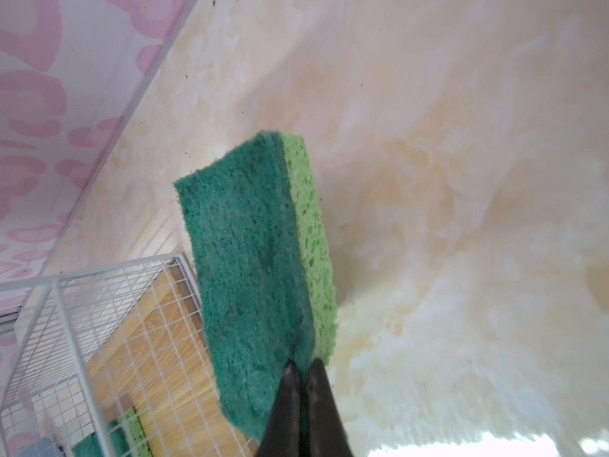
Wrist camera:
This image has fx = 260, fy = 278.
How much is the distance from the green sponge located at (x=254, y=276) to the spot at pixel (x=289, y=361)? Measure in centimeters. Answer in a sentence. The green sponge located at (x=254, y=276) and the spot at pixel (x=289, y=361) are 3.2 cm apart.
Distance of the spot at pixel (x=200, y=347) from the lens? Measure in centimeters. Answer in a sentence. Measured from the camera, the spot at pixel (x=200, y=347) is 19.4 cm away.
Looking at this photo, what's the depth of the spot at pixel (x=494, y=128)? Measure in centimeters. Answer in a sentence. From the lens, the spot at pixel (x=494, y=128) is about 10.5 cm away.
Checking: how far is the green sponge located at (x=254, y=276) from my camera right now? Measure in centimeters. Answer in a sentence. The green sponge located at (x=254, y=276) has a depth from the camera of 10.2 cm.
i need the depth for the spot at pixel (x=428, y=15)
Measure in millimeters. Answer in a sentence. The spot at pixel (x=428, y=15) is at a depth of 113 mm.
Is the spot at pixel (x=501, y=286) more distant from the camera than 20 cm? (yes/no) no
